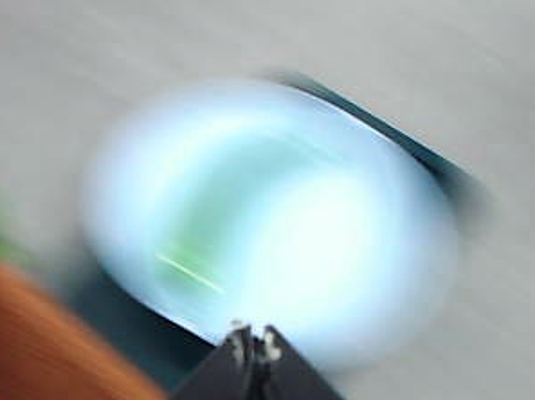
the plate physical width (cm): 26.5
sensor-to-plate distance (cm): 52.7
